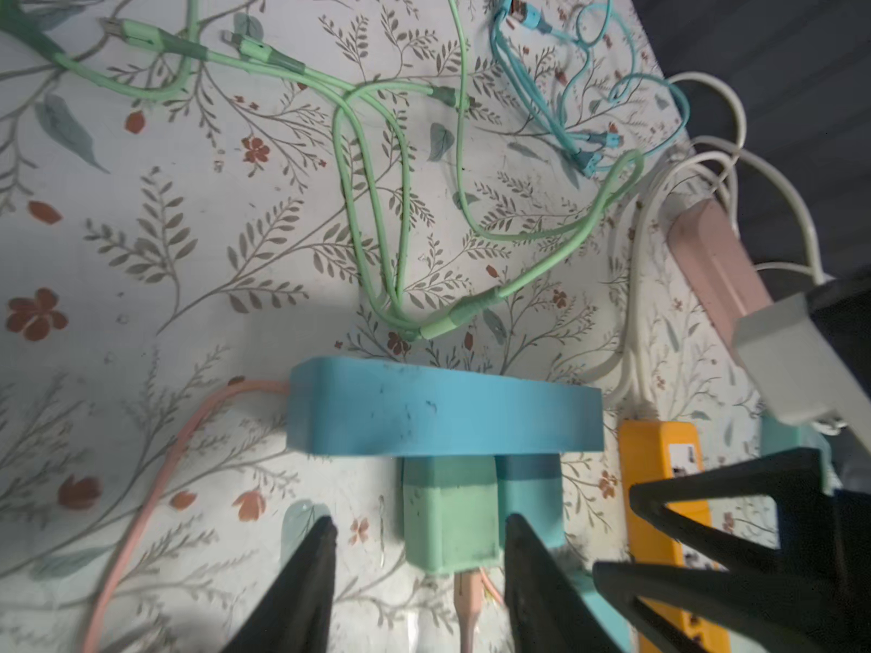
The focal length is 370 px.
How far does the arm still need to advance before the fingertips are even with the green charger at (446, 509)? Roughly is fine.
2 in
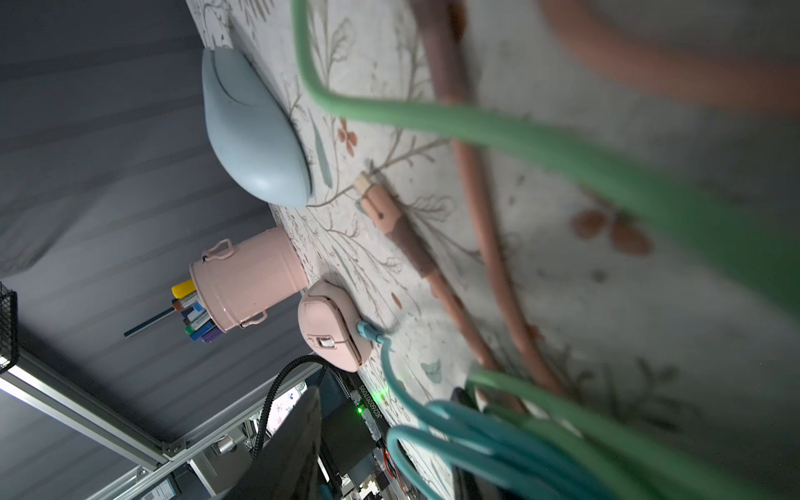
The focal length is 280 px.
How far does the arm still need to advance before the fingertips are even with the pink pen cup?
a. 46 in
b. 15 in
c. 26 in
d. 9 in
d.
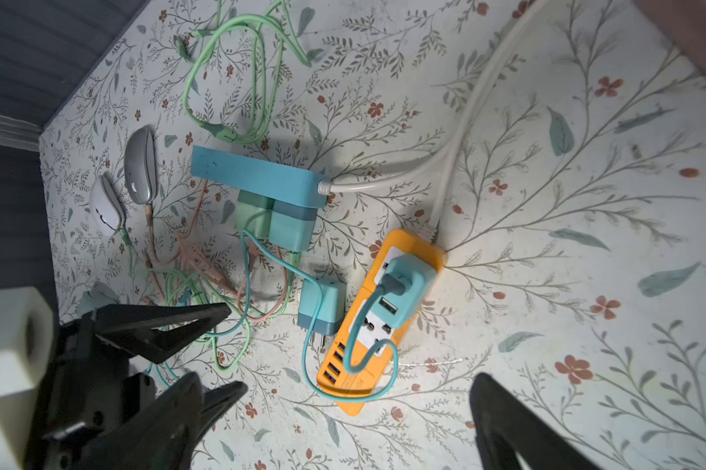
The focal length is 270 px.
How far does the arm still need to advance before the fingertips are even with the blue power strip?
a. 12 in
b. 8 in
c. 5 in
b.
